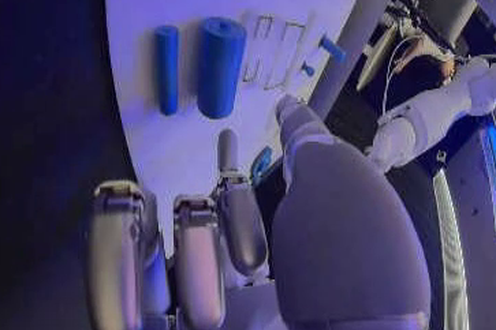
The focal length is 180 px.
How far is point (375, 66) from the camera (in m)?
1.439
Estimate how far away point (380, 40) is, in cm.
125.1
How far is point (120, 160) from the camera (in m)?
0.119
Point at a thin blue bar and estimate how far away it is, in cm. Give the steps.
Location: (166, 70)
Edge pixels: (167, 26), (167, 113)
Size in pixels = 113 - 26 = 87 px
Actual size ≈ 4.8 cm
Depth = focal length * actual size / size in pixels = 180 * 4.8 / 87 = 9.9 cm
